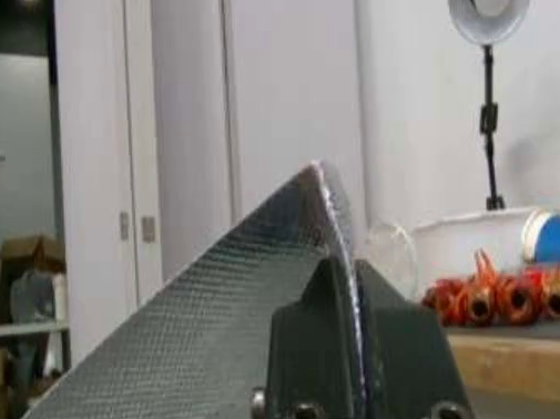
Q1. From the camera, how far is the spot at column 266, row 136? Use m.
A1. about 1.44 m

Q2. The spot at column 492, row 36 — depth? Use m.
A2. about 0.84 m

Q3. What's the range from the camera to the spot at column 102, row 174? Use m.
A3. about 1.28 m

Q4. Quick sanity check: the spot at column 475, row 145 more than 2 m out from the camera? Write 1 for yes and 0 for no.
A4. 0

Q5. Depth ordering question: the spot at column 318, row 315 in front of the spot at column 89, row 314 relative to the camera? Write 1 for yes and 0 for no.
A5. 1

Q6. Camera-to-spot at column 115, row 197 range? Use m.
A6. about 1.21 m

